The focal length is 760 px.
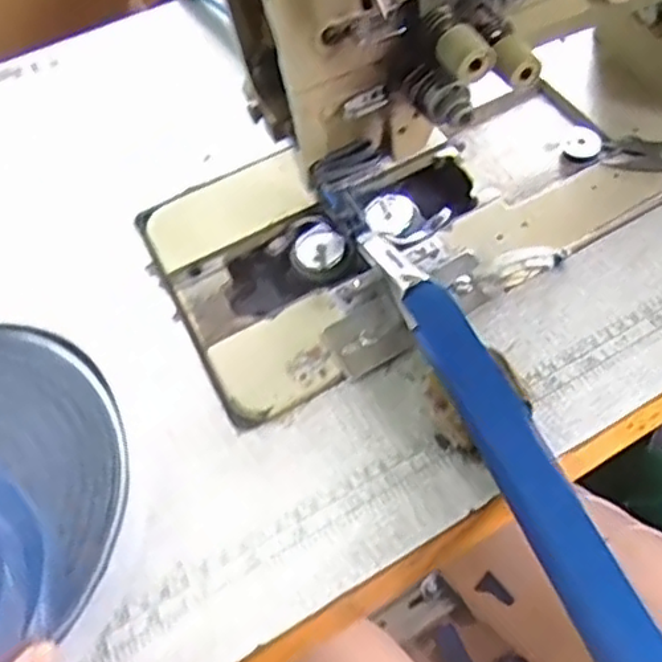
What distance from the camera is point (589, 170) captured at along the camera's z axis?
1.596 feet

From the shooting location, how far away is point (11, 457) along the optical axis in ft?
1.35

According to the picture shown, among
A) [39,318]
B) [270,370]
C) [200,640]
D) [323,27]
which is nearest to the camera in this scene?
[323,27]

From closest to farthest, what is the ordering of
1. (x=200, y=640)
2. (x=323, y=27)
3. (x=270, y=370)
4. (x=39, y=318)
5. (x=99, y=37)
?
(x=323, y=27)
(x=200, y=640)
(x=270, y=370)
(x=39, y=318)
(x=99, y=37)

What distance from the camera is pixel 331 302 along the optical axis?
464 mm

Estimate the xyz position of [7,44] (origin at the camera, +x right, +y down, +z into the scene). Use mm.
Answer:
(-468, -421, 1136)

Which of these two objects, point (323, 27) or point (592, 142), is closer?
point (323, 27)

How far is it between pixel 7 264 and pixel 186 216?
0.12 meters

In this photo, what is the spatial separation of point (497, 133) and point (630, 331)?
0.18 m

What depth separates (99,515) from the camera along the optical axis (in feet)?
1.31

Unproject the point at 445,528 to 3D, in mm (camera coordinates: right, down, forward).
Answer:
(59, 98, 394)

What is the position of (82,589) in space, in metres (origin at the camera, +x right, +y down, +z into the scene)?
(-0.110, 0.115, 0.380)

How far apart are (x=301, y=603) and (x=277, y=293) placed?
19.8 cm

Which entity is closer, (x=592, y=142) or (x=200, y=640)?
(x=200, y=640)

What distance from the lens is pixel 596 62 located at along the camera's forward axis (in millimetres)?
531

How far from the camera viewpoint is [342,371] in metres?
0.44

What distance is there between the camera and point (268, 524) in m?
0.41

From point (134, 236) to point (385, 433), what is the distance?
0.22 metres

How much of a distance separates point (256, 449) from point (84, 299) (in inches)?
6.09

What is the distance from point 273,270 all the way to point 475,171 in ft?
0.50

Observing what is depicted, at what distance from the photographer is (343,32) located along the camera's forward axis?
1.077ft

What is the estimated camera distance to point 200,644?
38.4cm

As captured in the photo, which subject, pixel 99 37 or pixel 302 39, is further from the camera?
pixel 99 37
